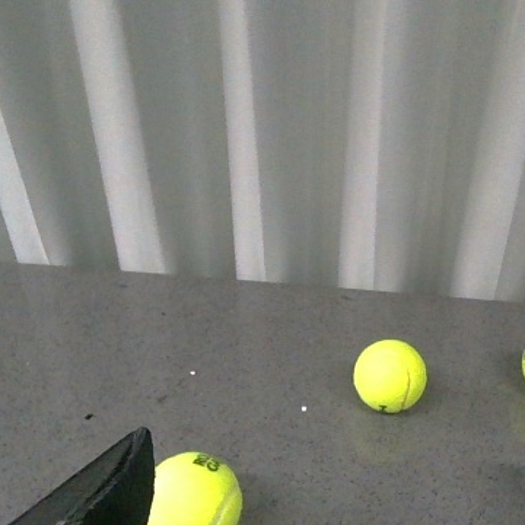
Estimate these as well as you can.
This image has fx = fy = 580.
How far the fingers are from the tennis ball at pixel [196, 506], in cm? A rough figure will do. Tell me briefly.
About 31 cm.
